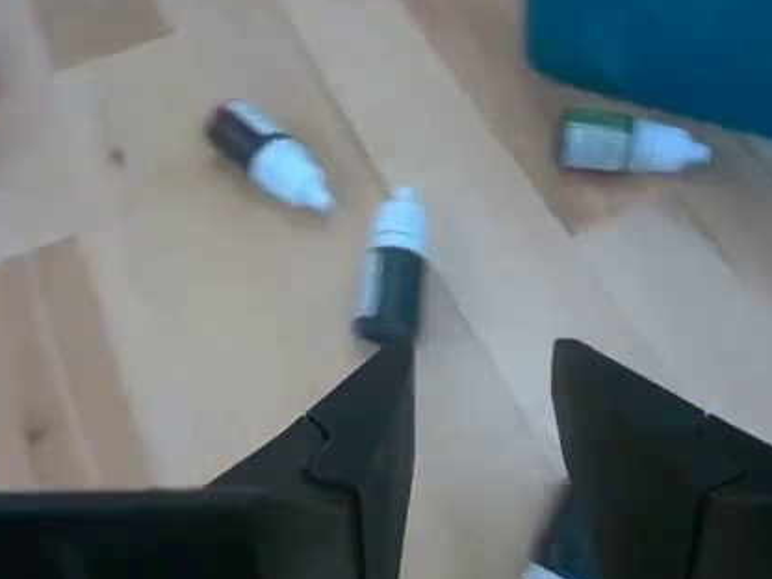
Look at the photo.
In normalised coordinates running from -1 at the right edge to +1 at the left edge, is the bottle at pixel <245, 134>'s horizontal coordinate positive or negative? Positive
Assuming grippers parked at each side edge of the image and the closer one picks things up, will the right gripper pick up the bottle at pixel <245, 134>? No
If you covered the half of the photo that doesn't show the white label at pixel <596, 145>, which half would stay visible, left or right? Right
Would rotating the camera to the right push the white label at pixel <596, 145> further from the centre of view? No
